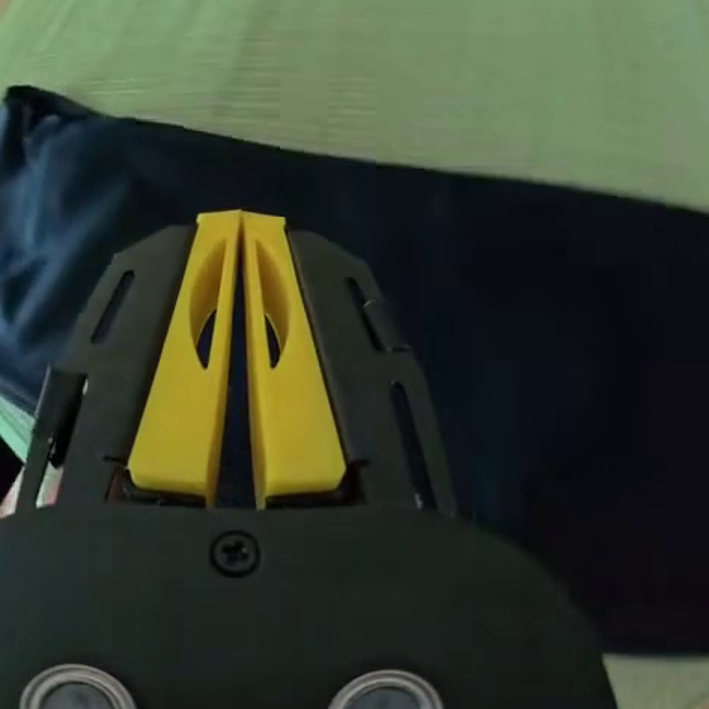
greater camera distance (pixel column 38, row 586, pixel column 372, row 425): pixel column 372, row 425
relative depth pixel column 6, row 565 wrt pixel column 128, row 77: -30.5 cm
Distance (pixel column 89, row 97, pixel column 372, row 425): 51.5 cm
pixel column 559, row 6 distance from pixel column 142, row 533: 37.6 cm
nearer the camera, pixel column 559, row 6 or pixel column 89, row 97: pixel column 559, row 6
